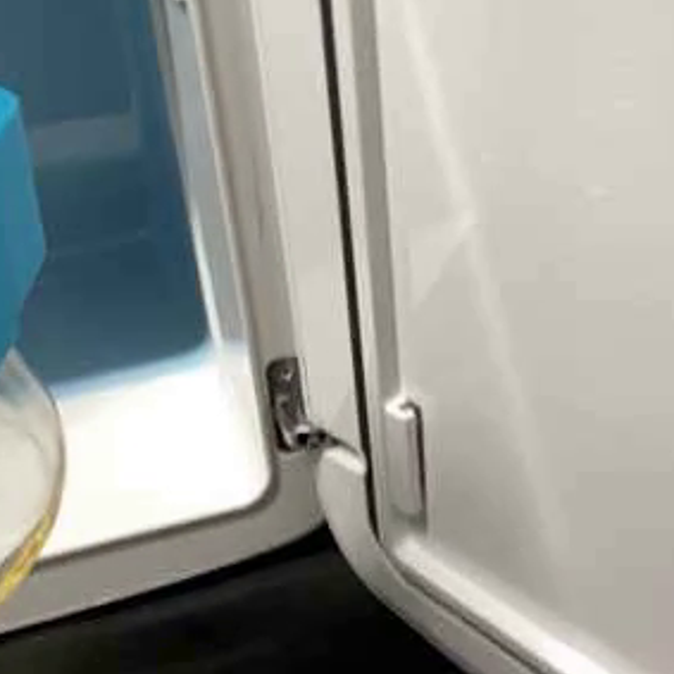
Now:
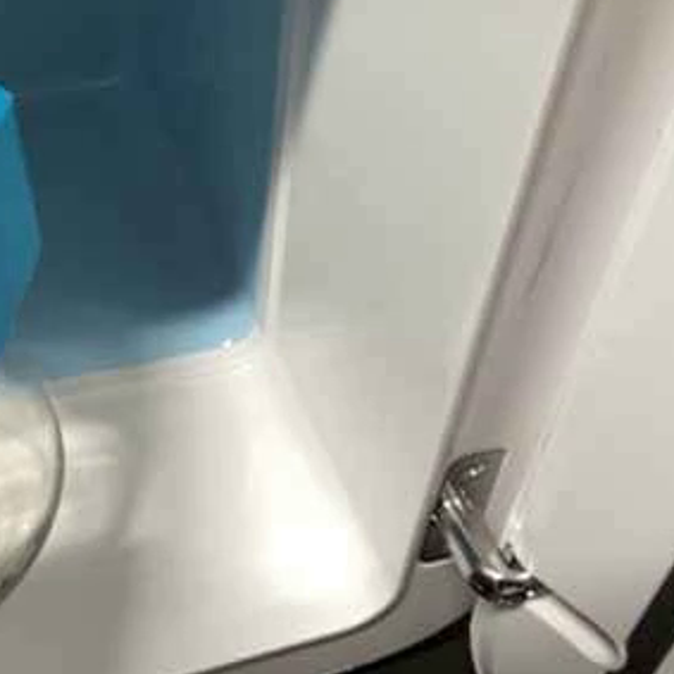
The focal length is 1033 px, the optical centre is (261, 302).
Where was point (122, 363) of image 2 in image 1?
[130, 386]
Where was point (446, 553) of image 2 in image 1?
[292, 442]
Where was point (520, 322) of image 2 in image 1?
[268, 268]
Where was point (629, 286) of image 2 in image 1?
[296, 228]
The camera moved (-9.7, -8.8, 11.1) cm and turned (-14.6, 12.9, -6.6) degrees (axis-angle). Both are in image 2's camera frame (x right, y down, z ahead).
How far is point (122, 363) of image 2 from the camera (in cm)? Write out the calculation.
Match in image 1: (130, 386)
Lens distortion: small
Without the rotation = (130, 386) rotated by (14.6, -12.9, 6.6) degrees = (-116, 86)
Disparity in y = 86 - 363 = -277 px
Pixels from centre = 86 - 302 = -216 px
Depth = (focal length * move down - pixels from centre * move ahead) / disparity = (1033 * (-8.8) - (-216) * 11.1) / (-277) = (-9090.4 - (-2397.6)) / (-277) = -6692.8 / (-277) = 24.2 cm
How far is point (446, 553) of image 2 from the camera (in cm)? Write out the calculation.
Match in image 1: (292, 442)
Lens distortion: small
Without the rotation = (292, 442) rotated by (14.6, -12.9, 6.6) degrees = (55, 166)
Disparity in x = 55 - 446 = -391 px
Pixels from centre = 55 - 261 = -206 px
Depth = (focal length * move right - pixels from centre * move ahead) / disparity = (1033 * (-9.7) - (-206) * 11.1) / (-391) = (-10020.1 - (-2286.6)) / (-391) = -7733.5 / (-391) = 19.8 cm
